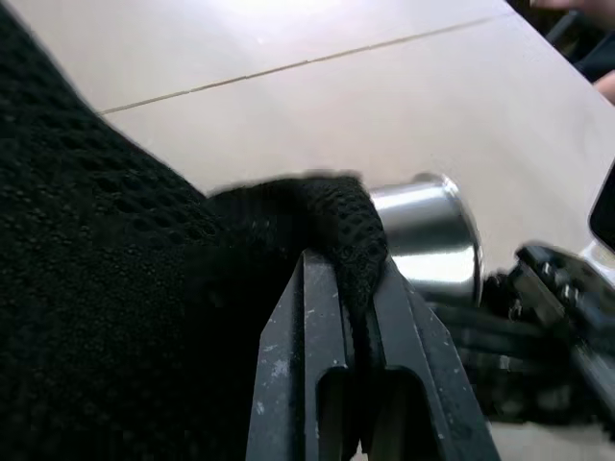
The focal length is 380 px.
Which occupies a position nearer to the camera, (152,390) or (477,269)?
(152,390)

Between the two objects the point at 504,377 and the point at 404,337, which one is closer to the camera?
the point at 404,337

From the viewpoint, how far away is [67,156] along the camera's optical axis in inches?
3.03

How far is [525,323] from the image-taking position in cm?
11.5

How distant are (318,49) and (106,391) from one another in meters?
0.26

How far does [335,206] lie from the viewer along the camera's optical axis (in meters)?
0.08

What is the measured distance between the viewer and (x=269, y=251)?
9.4cm

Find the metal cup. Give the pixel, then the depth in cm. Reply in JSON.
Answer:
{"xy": [428, 235], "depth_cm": 11.3}

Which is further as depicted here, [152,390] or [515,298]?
[515,298]

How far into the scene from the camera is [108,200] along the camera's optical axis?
0.08 m

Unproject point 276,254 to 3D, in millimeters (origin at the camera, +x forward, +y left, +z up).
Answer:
(94, 8, -5)

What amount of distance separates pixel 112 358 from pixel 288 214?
4.9 centimetres

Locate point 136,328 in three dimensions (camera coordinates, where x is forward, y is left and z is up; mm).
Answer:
(74, 34, -19)

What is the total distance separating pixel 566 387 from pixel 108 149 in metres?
0.14

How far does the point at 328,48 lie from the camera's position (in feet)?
0.91

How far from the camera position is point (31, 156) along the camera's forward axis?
8.4cm

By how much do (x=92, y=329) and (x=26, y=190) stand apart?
0.105ft

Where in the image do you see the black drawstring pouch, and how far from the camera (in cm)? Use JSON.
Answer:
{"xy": [116, 289], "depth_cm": 7.4}

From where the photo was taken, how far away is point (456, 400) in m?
0.05
